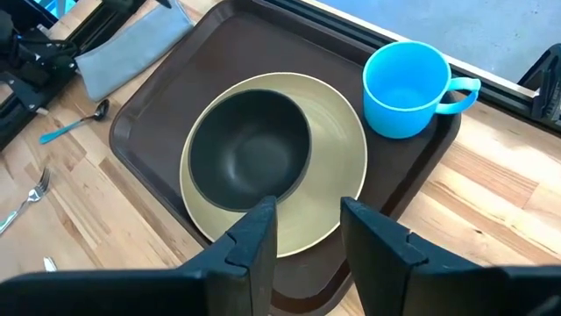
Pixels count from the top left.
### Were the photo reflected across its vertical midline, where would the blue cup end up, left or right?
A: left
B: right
A

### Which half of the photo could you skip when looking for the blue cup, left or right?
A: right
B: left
B

